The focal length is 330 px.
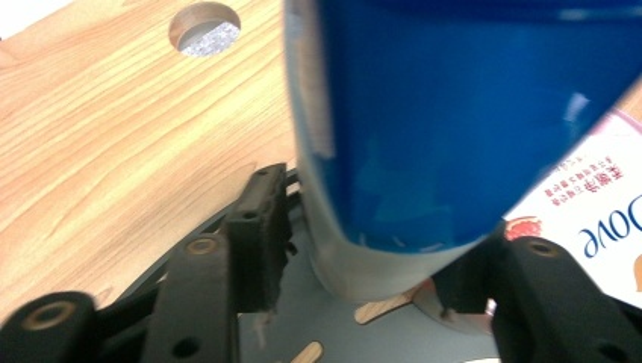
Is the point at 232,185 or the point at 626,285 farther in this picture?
the point at 232,185

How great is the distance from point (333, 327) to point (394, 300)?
33 mm

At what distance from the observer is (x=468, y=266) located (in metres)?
0.079

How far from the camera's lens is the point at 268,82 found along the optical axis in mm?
213

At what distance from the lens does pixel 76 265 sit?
17.0cm

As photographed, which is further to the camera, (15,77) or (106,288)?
(15,77)

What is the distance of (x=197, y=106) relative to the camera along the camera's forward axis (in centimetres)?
20.6

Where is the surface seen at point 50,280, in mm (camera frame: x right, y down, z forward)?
(-139, 51, 167)

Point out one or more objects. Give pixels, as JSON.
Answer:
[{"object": "container", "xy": [455, 114]}]

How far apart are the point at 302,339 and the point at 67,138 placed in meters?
0.181

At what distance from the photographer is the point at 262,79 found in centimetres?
21.4

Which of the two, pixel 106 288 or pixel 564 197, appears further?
pixel 106 288

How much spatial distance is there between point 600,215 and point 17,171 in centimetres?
28.1

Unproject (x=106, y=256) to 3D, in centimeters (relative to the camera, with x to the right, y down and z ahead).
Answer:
(-11.3, 3.9, 17.2)

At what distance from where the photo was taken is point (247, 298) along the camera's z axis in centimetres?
8.0

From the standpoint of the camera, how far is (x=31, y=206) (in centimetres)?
18.1

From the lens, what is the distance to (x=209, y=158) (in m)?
0.193
